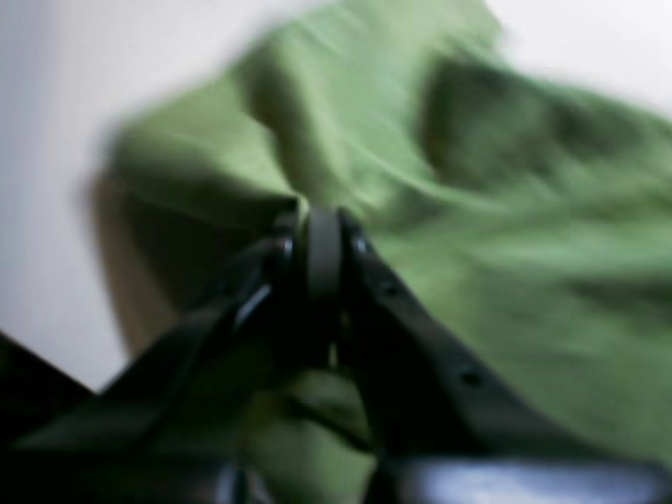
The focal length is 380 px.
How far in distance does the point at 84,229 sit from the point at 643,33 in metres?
0.409

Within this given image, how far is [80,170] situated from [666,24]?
43.1cm

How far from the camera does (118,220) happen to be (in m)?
0.189

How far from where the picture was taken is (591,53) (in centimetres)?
28.5

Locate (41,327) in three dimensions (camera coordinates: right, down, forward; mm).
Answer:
(-137, 35, 166)

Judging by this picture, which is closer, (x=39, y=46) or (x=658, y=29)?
(x=39, y=46)

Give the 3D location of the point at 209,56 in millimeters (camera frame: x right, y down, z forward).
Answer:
(-81, -125, 238)

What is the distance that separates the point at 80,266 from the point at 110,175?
0.172 feet

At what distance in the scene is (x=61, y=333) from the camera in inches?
6.55

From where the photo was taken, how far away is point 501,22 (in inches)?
11.22

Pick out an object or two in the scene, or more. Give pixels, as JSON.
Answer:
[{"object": "t-shirt", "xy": [519, 232]}]

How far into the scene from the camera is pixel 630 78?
28.1 cm

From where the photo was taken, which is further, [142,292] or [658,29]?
[658,29]

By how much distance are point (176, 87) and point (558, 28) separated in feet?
0.907

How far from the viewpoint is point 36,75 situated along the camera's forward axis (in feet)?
0.704

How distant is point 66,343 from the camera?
6.51 inches

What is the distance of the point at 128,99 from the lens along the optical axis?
0.217 m

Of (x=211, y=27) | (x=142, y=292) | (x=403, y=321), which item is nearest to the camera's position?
(x=403, y=321)
